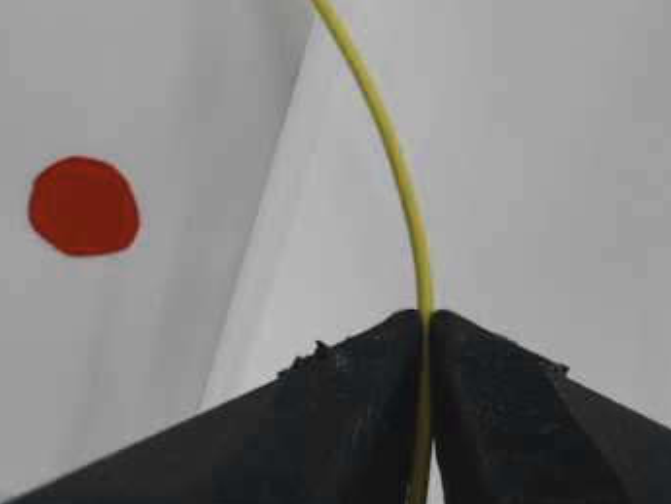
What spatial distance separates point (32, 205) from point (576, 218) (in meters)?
0.091

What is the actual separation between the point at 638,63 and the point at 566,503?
0.146m

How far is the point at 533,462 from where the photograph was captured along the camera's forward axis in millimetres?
93

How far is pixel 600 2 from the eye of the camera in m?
0.213

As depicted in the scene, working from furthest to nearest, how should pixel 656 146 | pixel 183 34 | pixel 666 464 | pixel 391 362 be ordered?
1. pixel 656 146
2. pixel 183 34
3. pixel 391 362
4. pixel 666 464

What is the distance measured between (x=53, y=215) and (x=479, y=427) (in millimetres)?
104

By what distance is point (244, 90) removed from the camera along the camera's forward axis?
0.189 metres

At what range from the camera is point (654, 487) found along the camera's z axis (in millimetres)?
84

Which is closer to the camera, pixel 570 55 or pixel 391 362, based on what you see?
pixel 391 362

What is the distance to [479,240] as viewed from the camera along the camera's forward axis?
0.214 m

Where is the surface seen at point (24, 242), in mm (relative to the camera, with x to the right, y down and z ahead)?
(-47, -1, 191)

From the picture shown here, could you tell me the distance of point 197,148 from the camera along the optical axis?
0.190m

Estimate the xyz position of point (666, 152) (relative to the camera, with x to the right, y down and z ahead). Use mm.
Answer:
(58, -17, 215)

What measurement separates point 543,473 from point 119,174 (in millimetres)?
115

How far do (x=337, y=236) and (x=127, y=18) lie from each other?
0.170 ft

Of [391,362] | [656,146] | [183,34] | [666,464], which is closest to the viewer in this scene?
[666,464]

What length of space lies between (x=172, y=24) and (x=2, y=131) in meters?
0.030

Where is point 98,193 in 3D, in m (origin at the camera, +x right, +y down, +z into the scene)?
(-0.036, -0.009, 0.190)

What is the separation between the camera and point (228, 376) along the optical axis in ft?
0.684

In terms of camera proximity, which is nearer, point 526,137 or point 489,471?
point 489,471

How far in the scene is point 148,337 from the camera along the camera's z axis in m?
0.194

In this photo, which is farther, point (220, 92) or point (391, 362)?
point (220, 92)

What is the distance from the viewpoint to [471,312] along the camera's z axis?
21.4 cm
